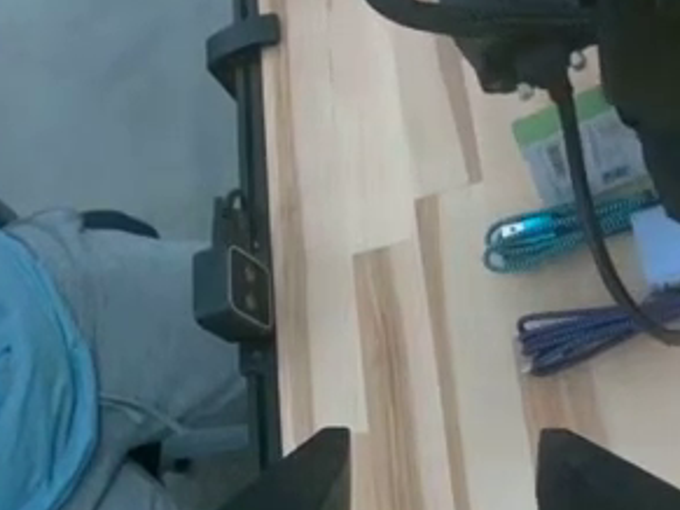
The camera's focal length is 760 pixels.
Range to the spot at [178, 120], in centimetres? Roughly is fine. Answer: 174 centimetres
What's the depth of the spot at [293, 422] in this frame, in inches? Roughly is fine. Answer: 17 inches
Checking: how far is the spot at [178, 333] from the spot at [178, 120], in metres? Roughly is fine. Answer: 1.23 metres
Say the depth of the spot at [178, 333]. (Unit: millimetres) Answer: 584 millimetres
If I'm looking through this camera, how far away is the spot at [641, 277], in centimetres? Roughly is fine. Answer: 39 centimetres
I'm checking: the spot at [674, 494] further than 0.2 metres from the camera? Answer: No
